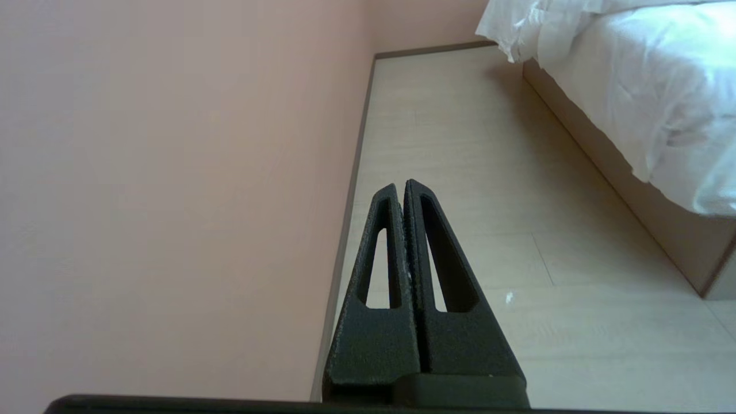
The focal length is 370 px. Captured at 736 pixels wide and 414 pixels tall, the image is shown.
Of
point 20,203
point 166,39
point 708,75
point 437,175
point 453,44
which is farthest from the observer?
point 453,44

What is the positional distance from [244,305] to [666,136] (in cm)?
75.0

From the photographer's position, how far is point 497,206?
3.955 ft

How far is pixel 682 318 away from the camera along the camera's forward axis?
81.7cm

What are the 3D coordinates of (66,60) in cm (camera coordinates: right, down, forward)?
(-22.2, -11.0, 27.2)

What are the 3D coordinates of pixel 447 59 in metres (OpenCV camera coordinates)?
(0.505, -0.976, 2.413)

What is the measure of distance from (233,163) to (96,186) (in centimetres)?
23.1

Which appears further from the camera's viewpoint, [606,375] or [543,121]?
[543,121]

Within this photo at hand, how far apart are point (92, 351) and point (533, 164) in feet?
4.50

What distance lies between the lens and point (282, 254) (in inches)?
26.60

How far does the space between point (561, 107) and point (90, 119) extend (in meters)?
1.62

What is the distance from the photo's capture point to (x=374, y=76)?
2344 millimetres

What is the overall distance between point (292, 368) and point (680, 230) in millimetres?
938

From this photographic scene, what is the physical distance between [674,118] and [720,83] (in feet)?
0.24

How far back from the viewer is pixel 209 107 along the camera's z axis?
0.46 m

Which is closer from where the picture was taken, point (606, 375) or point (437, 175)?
point (606, 375)

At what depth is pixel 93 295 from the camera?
28.1cm

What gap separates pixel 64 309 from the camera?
10.15 inches

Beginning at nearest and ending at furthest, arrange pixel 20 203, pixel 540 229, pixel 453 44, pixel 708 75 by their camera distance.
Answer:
1. pixel 20 203
2. pixel 708 75
3. pixel 540 229
4. pixel 453 44

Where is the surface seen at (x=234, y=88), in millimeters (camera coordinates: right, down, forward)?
(-193, -176, 535)

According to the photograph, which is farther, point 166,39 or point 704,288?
point 704,288

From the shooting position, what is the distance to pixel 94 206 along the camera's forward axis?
0.29 m

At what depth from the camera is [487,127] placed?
162.5cm
